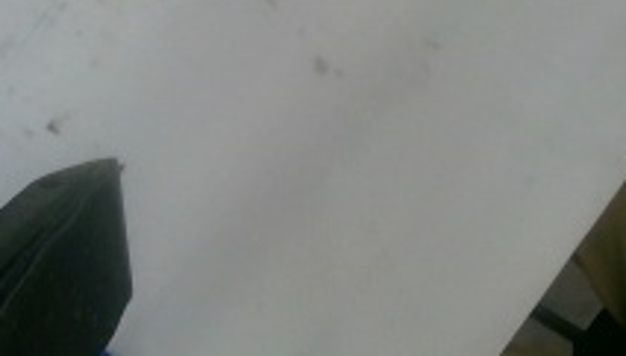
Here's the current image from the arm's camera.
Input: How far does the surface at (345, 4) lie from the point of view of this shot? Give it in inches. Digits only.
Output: 13
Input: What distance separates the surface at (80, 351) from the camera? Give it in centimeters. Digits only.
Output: 8
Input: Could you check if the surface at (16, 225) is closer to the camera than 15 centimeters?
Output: Yes
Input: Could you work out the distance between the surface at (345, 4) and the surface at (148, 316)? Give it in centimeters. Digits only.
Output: 19
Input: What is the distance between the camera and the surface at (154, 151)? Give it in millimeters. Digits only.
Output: 336
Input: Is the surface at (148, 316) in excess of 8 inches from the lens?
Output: Yes
